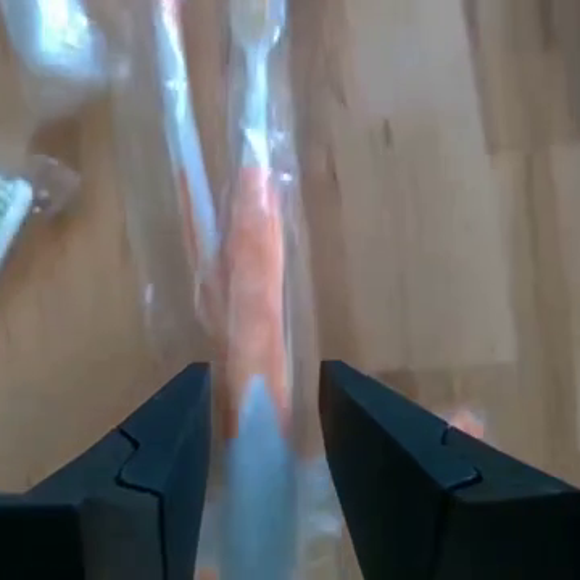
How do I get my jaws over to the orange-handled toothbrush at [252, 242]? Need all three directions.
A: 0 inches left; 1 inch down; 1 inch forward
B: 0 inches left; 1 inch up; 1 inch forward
B
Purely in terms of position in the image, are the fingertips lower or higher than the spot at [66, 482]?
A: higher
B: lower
A
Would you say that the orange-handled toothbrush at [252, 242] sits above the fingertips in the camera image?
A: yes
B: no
A
